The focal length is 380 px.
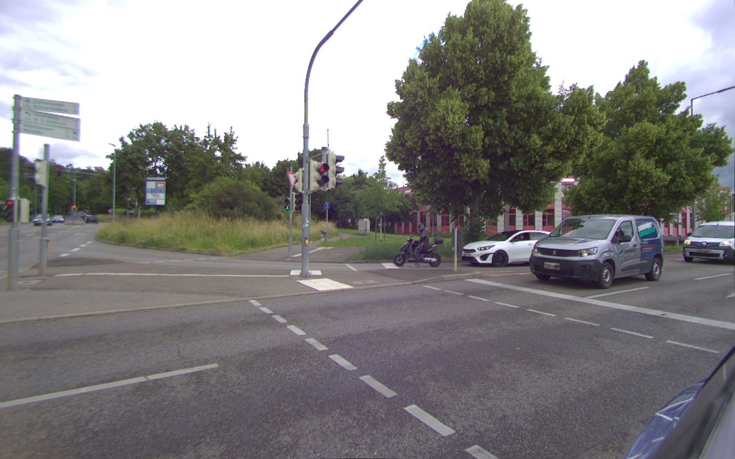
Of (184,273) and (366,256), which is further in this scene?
(366,256)

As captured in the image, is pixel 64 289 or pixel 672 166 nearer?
pixel 64 289

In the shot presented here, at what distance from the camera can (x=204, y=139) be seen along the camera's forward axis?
35.8 m

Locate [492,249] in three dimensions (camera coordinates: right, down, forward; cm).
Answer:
(487, 88, 1427)

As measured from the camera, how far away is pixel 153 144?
39.0 meters

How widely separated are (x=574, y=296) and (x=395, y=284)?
380 cm

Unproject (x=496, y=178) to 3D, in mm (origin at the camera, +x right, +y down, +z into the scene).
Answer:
(6650, -2259, 18924)

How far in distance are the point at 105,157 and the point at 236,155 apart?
13914 millimetres

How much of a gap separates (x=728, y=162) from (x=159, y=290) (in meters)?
32.5

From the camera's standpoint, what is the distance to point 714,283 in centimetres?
981

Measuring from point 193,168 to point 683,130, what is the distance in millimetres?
36807

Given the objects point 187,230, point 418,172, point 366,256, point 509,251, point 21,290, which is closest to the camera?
point 21,290

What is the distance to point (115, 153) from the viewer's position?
37.7 meters

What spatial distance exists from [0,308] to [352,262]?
11.2m

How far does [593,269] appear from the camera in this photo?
8853mm

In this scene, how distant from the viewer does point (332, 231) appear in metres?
36.0

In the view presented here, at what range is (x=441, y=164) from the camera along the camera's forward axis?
58.9ft

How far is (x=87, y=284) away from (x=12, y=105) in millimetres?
3881

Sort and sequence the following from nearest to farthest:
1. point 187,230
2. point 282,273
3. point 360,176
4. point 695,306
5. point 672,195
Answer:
1. point 695,306
2. point 282,273
3. point 187,230
4. point 672,195
5. point 360,176

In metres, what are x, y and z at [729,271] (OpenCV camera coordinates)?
(11.83, 1.45, 12.26)

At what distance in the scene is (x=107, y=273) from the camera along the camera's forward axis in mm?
10013

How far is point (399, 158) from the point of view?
1941cm

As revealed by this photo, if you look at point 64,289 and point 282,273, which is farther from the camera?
point 282,273
